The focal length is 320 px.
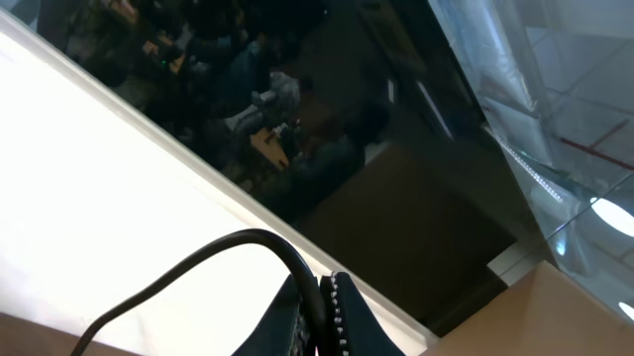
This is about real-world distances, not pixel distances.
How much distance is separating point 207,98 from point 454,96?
0.518 metres

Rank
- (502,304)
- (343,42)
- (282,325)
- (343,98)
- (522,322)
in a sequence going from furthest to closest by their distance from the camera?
(502,304)
(522,322)
(343,98)
(343,42)
(282,325)

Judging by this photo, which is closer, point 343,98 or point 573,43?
point 343,98

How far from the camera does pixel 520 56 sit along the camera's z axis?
2335 mm

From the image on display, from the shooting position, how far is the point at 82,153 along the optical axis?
0.421 m

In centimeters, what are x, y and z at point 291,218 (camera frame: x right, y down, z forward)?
(-6.1, 8.7, 71.1)

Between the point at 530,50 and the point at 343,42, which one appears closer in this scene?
the point at 343,42

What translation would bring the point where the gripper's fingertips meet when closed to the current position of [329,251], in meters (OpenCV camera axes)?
(0.025, 0.141, 0.676)

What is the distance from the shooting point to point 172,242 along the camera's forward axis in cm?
52.3

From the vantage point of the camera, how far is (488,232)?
91.9 centimetres

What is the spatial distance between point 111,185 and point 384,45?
534 millimetres

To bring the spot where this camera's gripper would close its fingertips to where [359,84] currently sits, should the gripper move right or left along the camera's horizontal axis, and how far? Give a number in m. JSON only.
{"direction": "right", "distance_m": 0.081}

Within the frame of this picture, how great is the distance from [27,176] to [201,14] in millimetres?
340

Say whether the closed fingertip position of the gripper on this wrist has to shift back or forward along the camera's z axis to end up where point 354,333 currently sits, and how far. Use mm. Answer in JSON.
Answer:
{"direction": "back", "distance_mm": 33}

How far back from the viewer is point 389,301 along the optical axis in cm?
87.7

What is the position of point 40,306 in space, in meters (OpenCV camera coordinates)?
(-0.446, 0.204, 0.509)

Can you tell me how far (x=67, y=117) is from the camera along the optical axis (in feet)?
1.300

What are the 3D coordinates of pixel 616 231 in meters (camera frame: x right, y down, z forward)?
(2.819, 0.507, 3.021)

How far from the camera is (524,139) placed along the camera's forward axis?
285.9 centimetres

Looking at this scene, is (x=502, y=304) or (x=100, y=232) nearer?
(x=100, y=232)

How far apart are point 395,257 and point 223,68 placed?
61.4 cm

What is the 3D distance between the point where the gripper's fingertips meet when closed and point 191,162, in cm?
43.6

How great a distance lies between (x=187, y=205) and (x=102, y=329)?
300mm

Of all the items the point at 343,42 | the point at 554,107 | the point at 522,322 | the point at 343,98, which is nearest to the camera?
the point at 343,42

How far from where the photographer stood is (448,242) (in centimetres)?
88.6

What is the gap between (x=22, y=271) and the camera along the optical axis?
1.549 ft

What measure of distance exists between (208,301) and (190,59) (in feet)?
1.438
